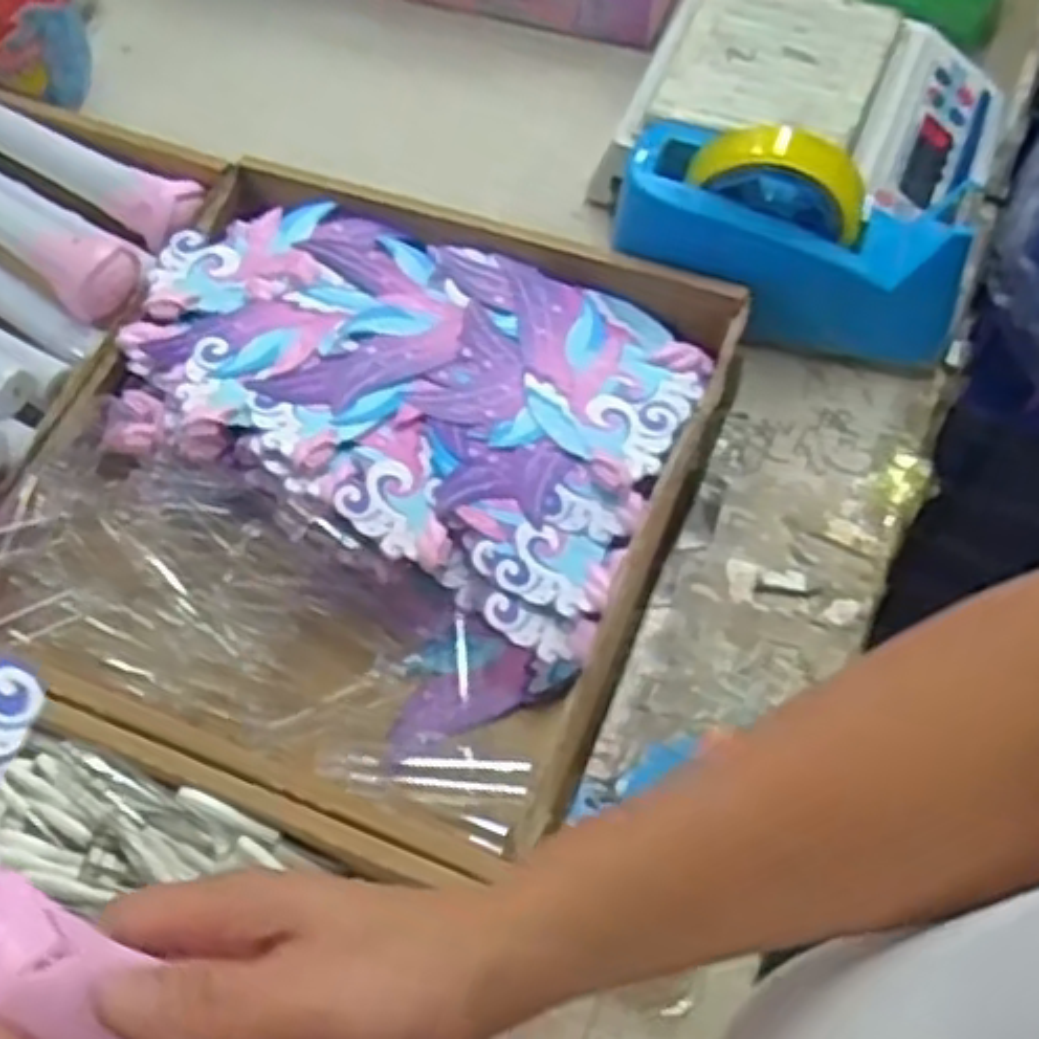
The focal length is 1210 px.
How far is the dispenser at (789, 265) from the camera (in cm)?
70.7
